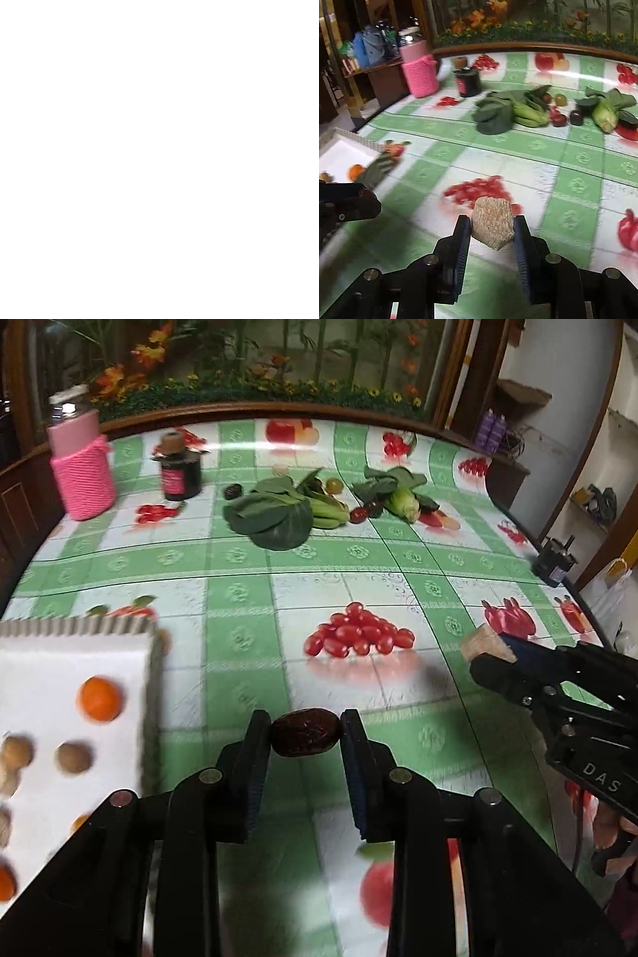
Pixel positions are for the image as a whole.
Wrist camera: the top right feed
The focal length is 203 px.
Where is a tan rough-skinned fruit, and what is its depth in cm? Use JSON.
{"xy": [492, 222], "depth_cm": 11.5}
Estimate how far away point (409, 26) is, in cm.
121.9
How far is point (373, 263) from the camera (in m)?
0.17
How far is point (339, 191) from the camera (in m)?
0.14
